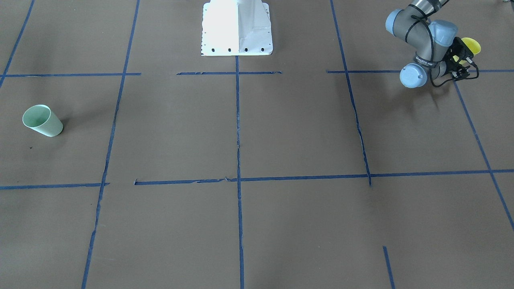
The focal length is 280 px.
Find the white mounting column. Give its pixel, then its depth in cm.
(230, 27), 99.7 cm
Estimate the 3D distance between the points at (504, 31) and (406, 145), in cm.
74.0
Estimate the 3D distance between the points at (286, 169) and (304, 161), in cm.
6.6
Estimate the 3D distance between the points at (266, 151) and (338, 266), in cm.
38.6
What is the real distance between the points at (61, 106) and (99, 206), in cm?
38.4
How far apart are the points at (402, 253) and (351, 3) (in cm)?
99.7
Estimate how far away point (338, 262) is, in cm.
75.4
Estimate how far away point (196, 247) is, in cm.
75.5
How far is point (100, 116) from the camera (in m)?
0.906
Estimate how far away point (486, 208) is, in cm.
83.5
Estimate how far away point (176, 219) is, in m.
0.781
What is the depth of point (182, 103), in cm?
93.6
